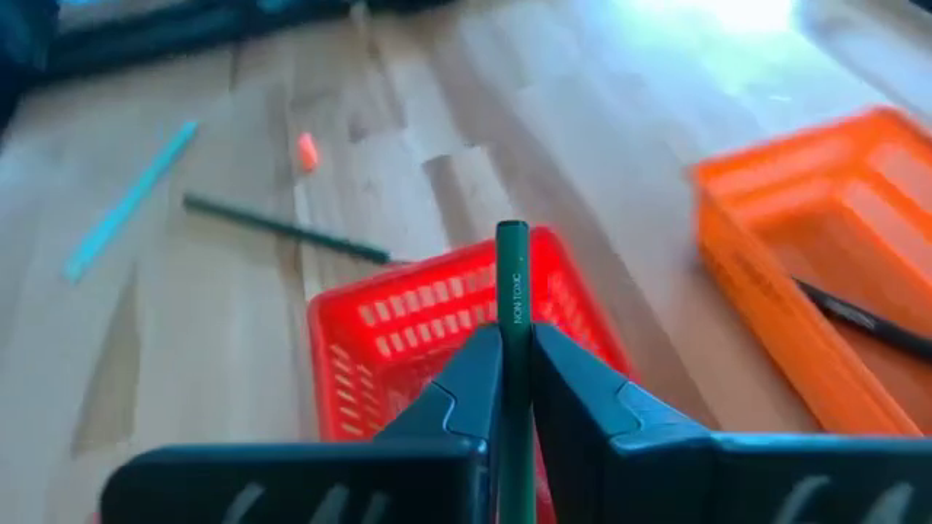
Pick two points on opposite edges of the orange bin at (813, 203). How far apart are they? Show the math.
Real span ≈ 13.6 cm
Edges: (812, 128), (812, 412)
Span in the image = 412 - 128 = 284 px
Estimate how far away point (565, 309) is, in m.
0.207
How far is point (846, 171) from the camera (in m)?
0.251
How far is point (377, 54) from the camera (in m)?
0.402
